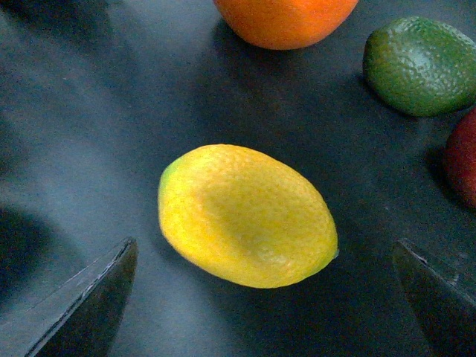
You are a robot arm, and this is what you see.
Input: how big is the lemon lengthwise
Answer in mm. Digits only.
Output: 83
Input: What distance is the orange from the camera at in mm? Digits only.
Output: 167
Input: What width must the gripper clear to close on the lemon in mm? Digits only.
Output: 56
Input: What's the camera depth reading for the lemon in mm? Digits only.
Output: 113
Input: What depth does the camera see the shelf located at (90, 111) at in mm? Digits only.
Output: 175
